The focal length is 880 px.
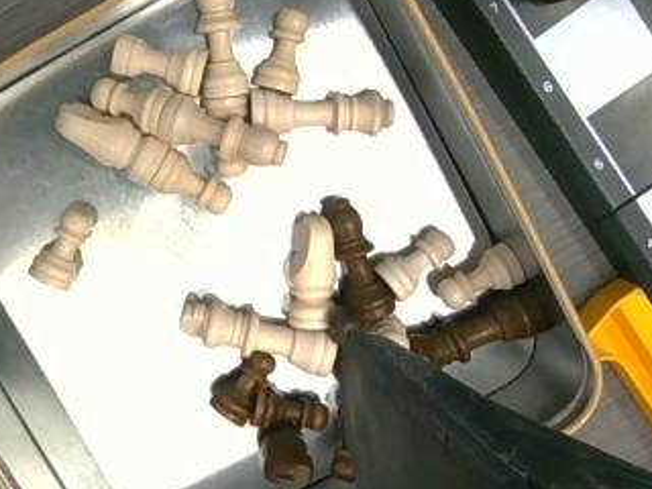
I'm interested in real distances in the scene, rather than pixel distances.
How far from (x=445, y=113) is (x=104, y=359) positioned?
149mm

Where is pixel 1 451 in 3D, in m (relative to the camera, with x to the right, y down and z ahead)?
(-0.114, 0.074, 0.297)

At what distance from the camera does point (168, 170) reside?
0.958 ft

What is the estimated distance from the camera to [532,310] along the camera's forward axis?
0.318 meters

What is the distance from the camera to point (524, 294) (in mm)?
320

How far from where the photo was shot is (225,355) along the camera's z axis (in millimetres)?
324

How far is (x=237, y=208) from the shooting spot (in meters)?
0.315

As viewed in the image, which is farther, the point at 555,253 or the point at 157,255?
the point at 555,253

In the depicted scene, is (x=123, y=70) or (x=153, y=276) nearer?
(x=123, y=70)

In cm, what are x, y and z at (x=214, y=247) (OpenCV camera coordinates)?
(-4.0, 0.1, 31.6)

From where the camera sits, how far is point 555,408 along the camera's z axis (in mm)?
308

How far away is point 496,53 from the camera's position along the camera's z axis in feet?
1.016

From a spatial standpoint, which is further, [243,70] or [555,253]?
[555,253]

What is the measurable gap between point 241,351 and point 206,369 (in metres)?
0.021

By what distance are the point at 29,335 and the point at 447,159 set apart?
16.3 cm

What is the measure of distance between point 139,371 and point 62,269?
0.051m

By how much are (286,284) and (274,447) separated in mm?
58

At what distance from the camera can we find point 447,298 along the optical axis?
0.322 metres

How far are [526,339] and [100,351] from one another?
0.501ft

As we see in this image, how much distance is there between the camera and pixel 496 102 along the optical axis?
0.327 meters

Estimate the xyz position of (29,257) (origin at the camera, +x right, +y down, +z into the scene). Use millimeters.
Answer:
(-107, 5, 307)

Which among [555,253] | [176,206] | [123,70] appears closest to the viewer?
[123,70]

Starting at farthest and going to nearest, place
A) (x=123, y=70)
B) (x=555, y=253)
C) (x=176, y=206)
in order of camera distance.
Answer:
(x=555, y=253) → (x=176, y=206) → (x=123, y=70)
